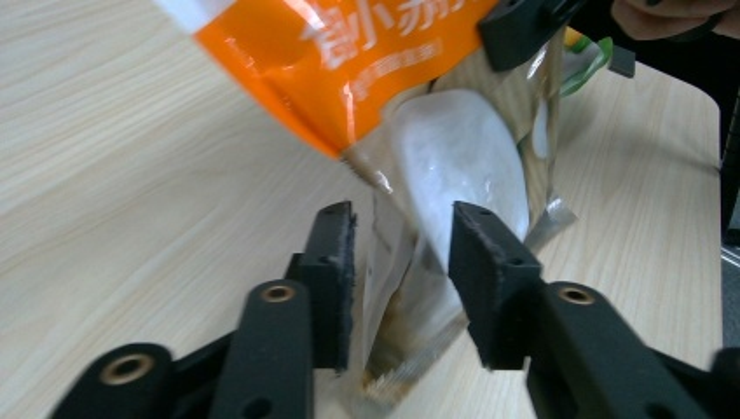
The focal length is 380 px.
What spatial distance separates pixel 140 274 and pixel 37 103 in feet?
0.40

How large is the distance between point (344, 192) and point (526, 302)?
0.13 metres

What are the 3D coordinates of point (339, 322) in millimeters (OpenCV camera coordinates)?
(-6, 23, 76)

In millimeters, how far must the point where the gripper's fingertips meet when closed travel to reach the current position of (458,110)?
43

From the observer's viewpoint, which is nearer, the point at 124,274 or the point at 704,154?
the point at 124,274

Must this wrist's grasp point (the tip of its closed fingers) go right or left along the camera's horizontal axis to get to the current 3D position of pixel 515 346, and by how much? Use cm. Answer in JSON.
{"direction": "right", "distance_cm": 2.0}

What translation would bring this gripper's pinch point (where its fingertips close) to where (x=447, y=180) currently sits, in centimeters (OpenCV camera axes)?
(1.5, -1.6, 0.9)

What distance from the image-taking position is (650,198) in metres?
0.23

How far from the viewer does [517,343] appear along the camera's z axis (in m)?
0.08

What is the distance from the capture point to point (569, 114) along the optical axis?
0.27 m

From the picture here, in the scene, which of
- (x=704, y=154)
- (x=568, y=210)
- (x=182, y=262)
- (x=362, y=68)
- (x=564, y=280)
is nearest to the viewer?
(x=362, y=68)

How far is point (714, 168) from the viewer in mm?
257

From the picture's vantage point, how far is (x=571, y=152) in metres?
0.24

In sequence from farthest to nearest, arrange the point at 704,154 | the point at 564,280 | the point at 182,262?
the point at 704,154 → the point at 564,280 → the point at 182,262

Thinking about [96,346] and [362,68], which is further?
[96,346]

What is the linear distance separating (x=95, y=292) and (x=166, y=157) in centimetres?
7.2

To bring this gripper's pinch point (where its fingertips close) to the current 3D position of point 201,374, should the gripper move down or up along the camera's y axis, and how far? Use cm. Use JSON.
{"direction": "down", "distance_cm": 2.1}

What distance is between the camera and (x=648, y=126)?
0.28 meters

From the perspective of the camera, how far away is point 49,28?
22.8 centimetres

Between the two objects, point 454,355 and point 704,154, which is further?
point 704,154

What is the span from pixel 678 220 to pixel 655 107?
0.397 ft

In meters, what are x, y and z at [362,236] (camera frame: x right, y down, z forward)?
(-0.003, 0.013, 0.178)

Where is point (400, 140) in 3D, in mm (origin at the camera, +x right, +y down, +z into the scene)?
(9, -20, 110)

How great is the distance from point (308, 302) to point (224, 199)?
124 millimetres

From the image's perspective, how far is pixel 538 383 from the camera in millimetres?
72

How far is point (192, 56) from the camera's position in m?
0.23

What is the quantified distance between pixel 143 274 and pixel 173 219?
0.03 meters
